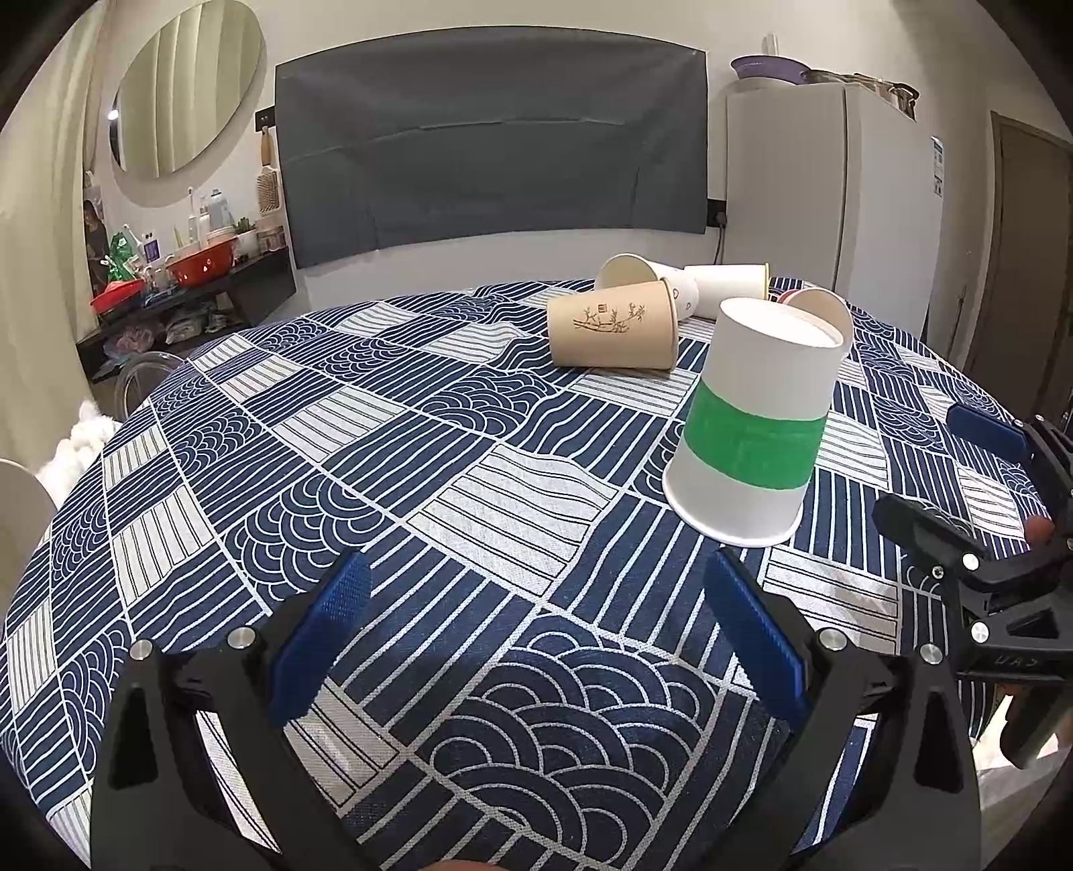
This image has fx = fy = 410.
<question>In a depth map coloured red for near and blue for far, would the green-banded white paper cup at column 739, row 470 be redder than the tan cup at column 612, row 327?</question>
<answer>yes</answer>
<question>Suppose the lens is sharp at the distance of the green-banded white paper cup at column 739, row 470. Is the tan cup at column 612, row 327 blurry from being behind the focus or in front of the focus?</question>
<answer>behind the focus</answer>
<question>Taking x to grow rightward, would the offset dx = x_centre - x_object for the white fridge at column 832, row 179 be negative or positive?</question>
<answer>negative</answer>
